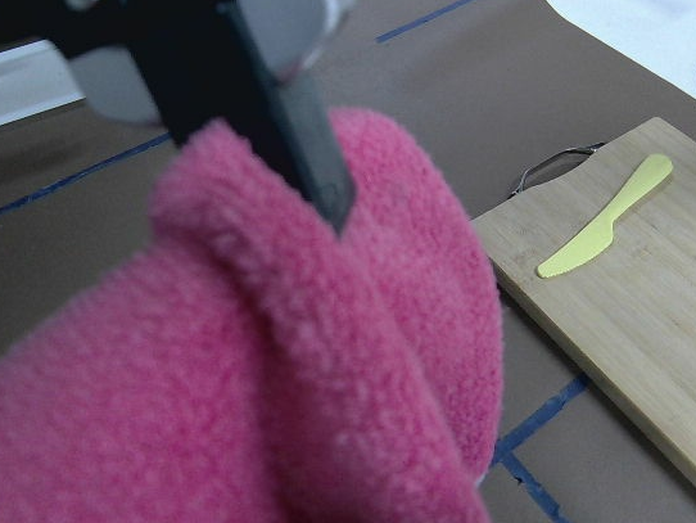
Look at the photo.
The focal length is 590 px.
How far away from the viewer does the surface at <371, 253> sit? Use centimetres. 10.6 centimetres.
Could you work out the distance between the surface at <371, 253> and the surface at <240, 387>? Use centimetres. 3.3 centimetres.
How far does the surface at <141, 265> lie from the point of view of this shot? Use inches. 3.6 inches.
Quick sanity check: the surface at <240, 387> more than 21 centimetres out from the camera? No.
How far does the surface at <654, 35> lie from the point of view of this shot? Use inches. 32.6 inches.
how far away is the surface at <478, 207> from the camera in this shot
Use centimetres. 51.3 centimetres.
